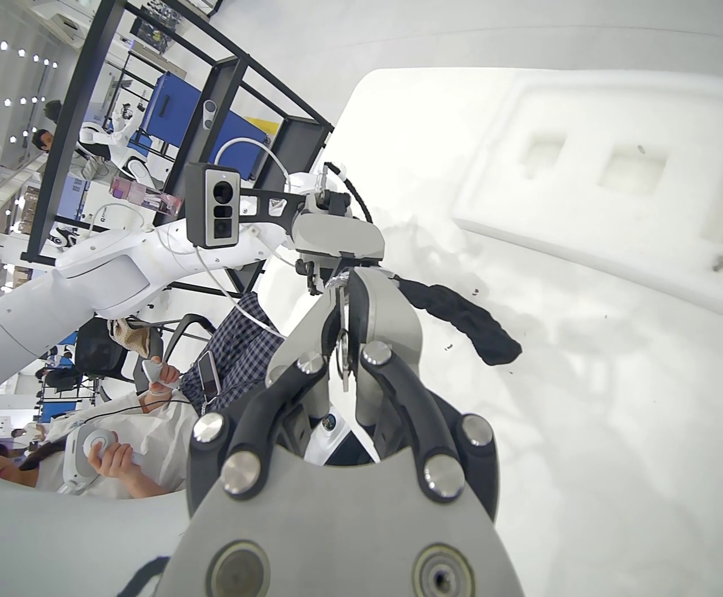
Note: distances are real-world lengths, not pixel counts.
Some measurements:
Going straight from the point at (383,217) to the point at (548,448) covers 39.6 centimeters.
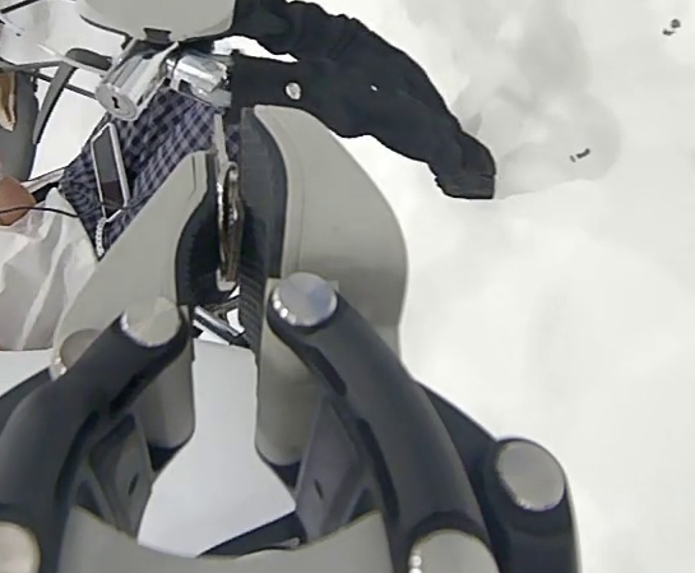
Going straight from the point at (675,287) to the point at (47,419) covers 33.9 centimeters.
